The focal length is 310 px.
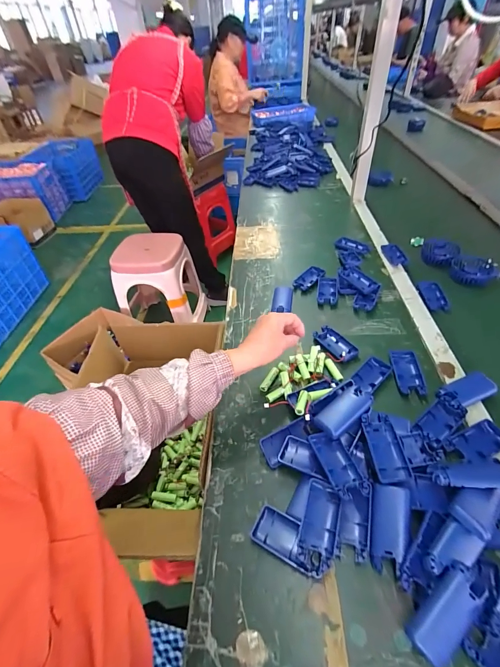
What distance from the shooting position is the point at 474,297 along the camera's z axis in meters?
0.857

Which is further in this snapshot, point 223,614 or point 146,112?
point 146,112

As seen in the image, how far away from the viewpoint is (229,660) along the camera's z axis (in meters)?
0.328

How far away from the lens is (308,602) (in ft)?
1.154

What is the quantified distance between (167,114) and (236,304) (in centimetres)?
110.7

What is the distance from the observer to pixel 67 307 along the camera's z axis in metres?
2.248

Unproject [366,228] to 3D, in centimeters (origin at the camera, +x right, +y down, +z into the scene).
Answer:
(36.7, -33.2, 99.0)

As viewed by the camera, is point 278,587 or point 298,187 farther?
point 298,187

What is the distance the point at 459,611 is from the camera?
31.3cm

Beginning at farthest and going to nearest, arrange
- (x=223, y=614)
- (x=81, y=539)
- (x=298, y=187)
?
(x=298, y=187) > (x=223, y=614) > (x=81, y=539)

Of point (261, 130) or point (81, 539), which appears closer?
point (81, 539)

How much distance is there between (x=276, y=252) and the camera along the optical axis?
2.944 feet

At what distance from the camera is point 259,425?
51.5 cm

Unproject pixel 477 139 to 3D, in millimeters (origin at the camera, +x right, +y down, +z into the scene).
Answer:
(1337, -1143, 1842)

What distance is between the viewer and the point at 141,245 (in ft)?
5.056

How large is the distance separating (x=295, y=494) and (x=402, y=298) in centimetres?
51.1

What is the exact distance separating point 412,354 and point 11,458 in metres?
0.597

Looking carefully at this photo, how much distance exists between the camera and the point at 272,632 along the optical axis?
1.114ft

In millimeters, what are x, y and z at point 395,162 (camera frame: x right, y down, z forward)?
(685, -805, 1474)

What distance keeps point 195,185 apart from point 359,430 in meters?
1.896

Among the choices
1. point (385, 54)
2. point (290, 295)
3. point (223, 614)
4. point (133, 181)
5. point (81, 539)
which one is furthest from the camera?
point (133, 181)

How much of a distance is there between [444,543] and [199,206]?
2068mm

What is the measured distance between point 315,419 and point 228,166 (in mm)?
2371
